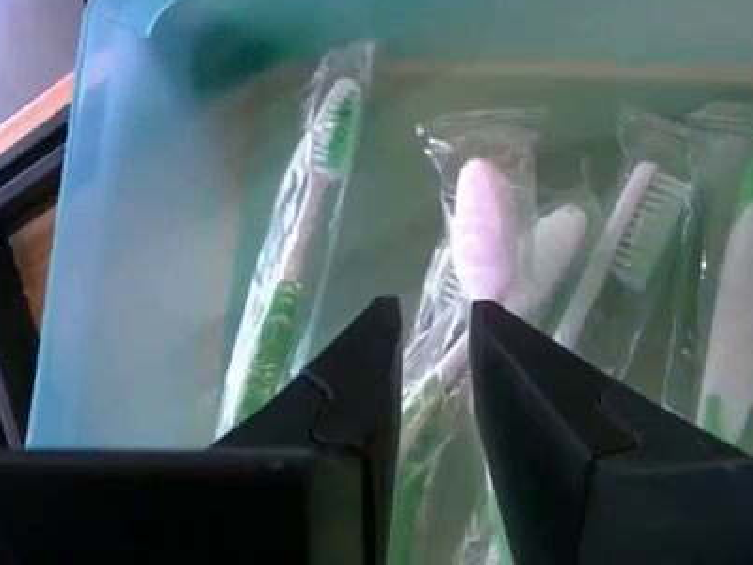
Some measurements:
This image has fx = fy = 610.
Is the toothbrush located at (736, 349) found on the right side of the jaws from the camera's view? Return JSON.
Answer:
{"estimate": true}
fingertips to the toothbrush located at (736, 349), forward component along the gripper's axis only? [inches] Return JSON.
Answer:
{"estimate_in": 1.3}
